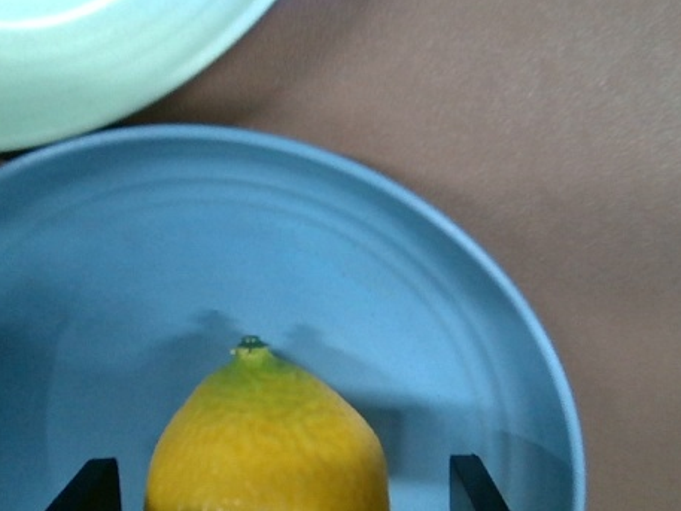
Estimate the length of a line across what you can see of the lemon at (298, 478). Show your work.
Actual span ≈ 5.2 cm
Opposite edges: (148, 478), (386, 478)
Apparent span = 386 - 148 = 238 px
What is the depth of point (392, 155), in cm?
14.9
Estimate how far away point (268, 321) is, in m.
0.155
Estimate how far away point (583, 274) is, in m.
0.155
